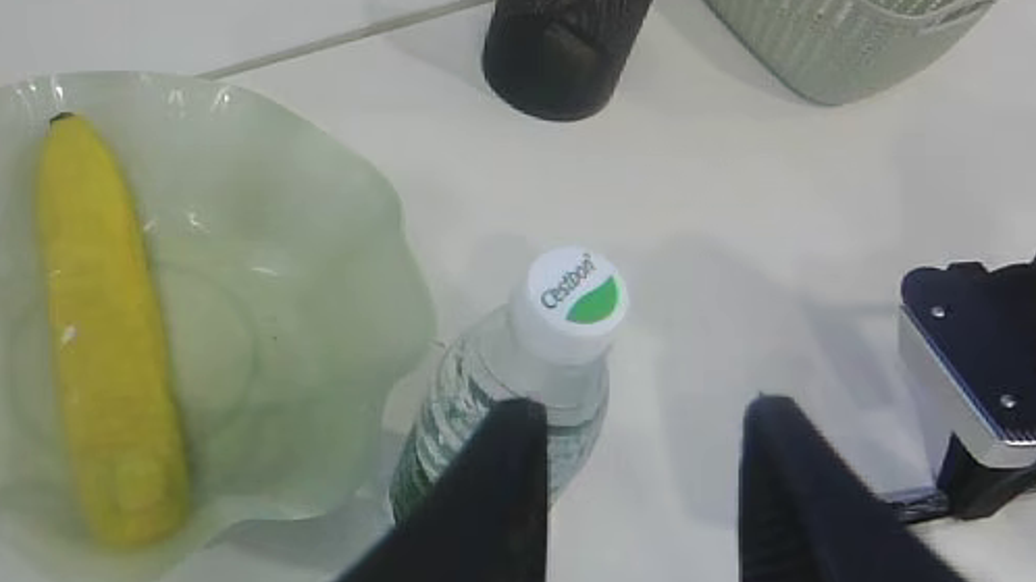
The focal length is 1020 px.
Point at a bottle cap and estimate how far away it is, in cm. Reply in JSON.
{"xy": [568, 308], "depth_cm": 28.4}
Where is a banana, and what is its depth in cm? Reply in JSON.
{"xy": [111, 350], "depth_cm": 37.8}
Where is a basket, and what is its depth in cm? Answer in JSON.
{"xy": [837, 40], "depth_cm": 61.3}
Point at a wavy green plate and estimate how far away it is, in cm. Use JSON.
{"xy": [296, 300], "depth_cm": 44.9}
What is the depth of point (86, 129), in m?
0.415
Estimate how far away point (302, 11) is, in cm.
57.1
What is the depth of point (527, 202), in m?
0.535
